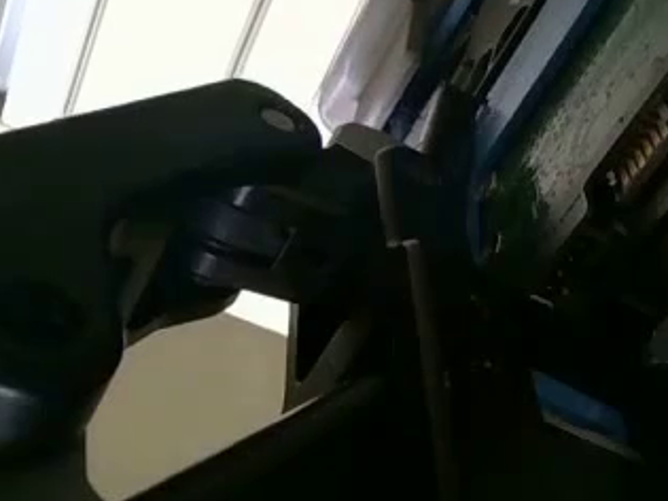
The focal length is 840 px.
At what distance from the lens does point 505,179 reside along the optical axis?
12.0 cm

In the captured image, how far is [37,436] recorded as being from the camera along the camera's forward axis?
71 millimetres

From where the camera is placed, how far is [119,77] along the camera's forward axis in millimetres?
255

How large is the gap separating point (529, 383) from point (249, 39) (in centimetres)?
17.6

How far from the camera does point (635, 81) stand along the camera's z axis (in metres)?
0.10

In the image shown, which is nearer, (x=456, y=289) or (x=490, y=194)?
(x=456, y=289)

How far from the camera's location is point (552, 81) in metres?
0.12

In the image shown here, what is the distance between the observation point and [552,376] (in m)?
0.10

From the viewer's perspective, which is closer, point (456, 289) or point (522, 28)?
point (456, 289)

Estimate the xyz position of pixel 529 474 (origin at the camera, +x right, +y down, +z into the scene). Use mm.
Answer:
(18, 20, 76)

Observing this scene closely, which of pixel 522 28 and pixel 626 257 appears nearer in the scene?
pixel 626 257

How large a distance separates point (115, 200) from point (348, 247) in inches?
1.31

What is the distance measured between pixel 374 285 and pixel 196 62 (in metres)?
0.16

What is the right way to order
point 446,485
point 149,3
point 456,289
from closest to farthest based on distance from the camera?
point 446,485, point 456,289, point 149,3

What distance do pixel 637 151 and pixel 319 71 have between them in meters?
0.16

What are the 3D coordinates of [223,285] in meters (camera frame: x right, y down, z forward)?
(-0.013, 0.004, 0.107)

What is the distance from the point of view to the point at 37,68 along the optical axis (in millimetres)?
258

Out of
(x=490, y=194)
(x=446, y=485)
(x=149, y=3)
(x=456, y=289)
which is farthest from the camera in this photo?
(x=149, y=3)

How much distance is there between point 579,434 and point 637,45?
47 millimetres

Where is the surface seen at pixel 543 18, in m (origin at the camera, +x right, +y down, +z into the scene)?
(0.032, -0.035, 0.123)

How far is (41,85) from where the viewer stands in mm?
261

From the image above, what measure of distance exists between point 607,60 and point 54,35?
0.19 m

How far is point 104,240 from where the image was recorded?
0.09 meters
